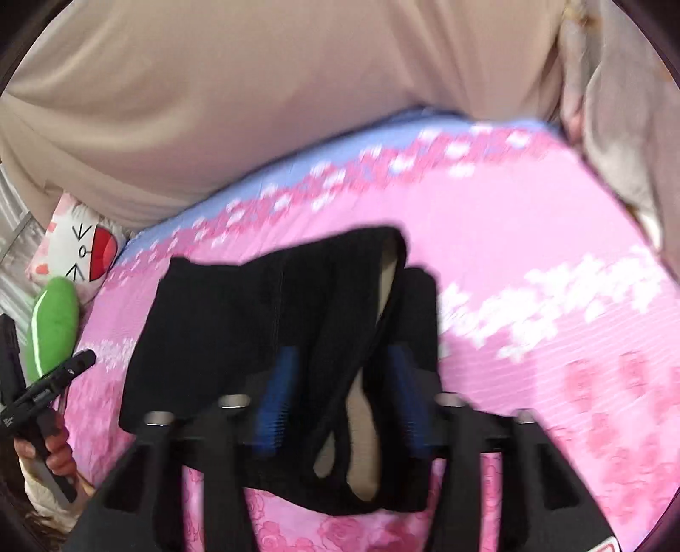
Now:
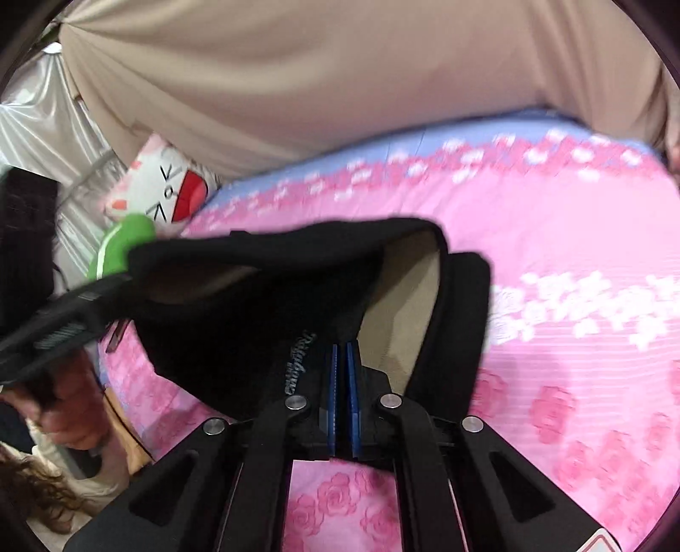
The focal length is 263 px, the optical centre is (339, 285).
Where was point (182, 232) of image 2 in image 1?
[100, 290]
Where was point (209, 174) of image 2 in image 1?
[117, 228]
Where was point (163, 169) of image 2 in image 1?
[75, 228]
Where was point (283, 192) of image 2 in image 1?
[175, 241]
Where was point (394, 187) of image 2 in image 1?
[259, 226]
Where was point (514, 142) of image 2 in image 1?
[379, 153]
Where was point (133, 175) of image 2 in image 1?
[50, 237]
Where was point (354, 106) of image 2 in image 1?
[223, 148]
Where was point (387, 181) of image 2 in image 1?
[255, 220]
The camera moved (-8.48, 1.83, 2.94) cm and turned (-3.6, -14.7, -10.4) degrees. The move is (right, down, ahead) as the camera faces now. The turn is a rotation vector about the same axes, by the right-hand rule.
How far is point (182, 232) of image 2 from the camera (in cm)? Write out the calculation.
In image 1: (100, 290)
Lens distortion: too large to triangulate
Depth by eye ≈ 78.2 cm
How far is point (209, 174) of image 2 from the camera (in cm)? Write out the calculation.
In image 1: (117, 228)
Lens distortion: too large to triangulate
Depth by eye ≈ 78.1 cm
